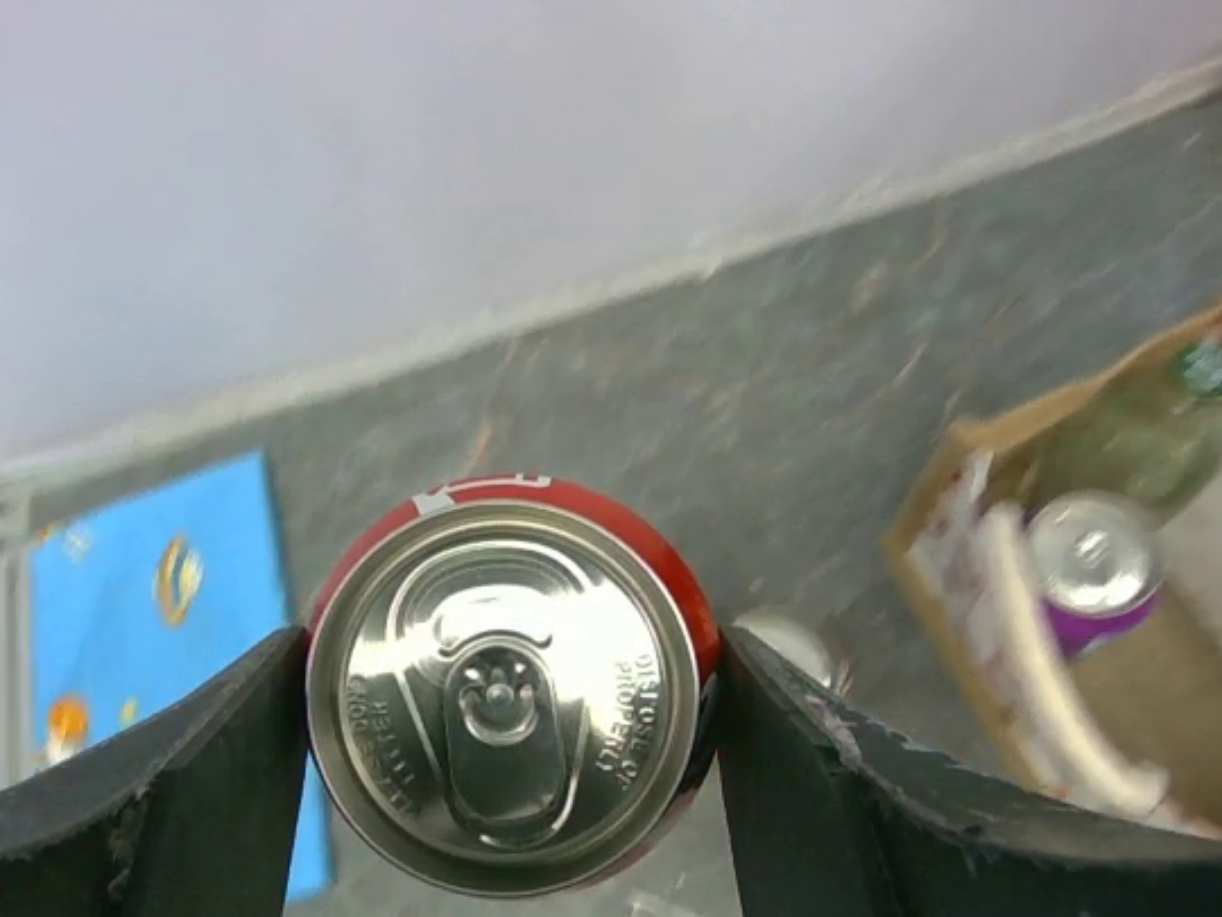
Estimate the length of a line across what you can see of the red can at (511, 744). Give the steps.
Real span ≈ 5.8 cm
Edges: (506, 895), (521, 474)
Apparent span = sqrt((521 - 506)^2 + (895 - 474)^2) = 421 px
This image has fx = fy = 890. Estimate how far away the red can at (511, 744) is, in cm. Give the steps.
Distance = focal length * real span / apparent span = 890 * 5.8 / 421 = 12.3 cm
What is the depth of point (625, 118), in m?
0.488
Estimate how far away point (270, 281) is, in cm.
54.2
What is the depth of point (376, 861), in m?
0.496
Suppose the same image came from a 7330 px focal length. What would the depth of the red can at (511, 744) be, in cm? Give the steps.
Distance = focal length * real span / apparent span = 7330 * 5.8 / 421 = 101.0 cm
